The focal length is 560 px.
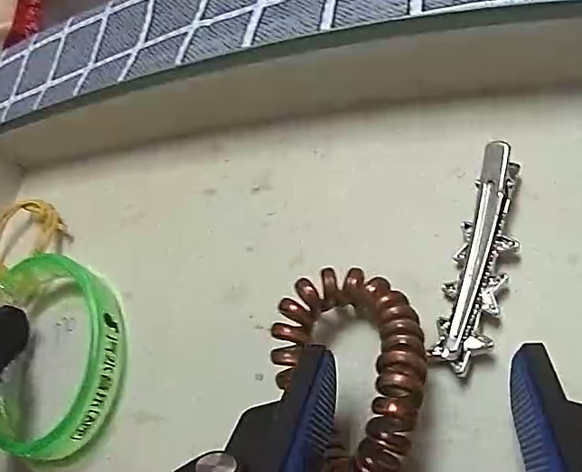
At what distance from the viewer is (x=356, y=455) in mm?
124

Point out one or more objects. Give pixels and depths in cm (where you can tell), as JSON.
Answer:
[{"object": "brown spiral hair tie", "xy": [386, 374]}, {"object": "silver star hair clip", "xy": [481, 256], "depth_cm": 14.0}]

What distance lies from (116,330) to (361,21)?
153 millimetres

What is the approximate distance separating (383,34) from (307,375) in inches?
4.14

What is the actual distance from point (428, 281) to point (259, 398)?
58 mm

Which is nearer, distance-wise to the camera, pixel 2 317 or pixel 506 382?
pixel 506 382

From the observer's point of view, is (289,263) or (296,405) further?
(289,263)

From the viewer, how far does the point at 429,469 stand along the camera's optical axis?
0.126 m

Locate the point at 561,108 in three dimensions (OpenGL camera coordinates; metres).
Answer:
(0.083, 0.040, -0.155)

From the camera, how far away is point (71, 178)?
0.246 m

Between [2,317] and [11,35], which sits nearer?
[2,317]

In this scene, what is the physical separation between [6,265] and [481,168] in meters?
0.215

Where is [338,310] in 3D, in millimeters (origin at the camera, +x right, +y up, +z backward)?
(13, -21, -156)

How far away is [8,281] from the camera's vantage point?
21.8 centimetres

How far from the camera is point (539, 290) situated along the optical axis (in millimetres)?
134

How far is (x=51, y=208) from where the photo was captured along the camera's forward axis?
9.28 inches

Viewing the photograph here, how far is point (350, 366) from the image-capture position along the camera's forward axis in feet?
0.484

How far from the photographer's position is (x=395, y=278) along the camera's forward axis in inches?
6.05
